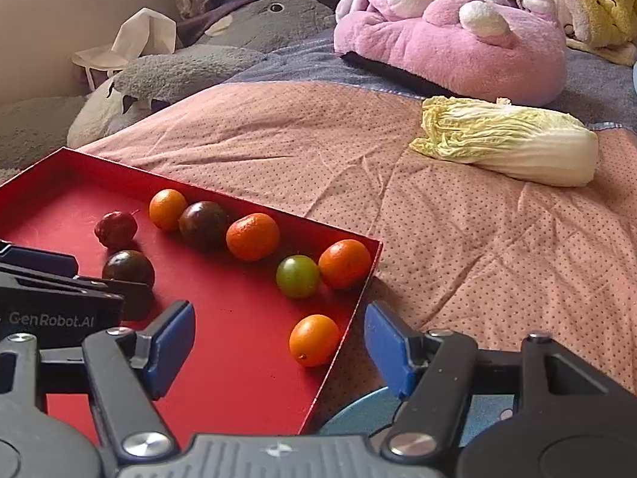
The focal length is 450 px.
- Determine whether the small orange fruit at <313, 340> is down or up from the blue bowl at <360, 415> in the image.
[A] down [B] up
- B
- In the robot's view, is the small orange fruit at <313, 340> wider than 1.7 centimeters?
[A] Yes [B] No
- A
